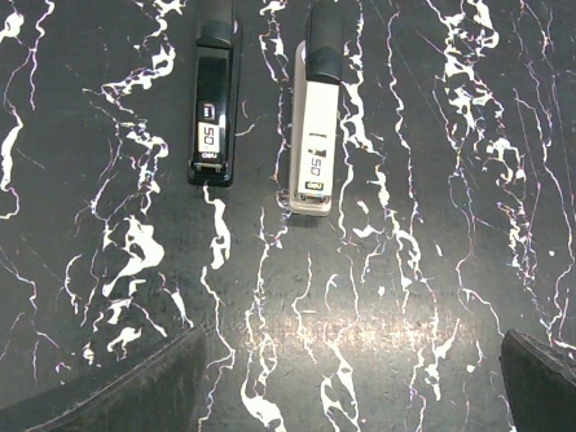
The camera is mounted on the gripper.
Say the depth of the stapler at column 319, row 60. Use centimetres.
From where the picture was taken, the stapler at column 319, row 60 is about 35.8 cm away.
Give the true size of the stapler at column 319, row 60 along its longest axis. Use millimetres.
The estimate for the length of the stapler at column 319, row 60 is 158 mm.
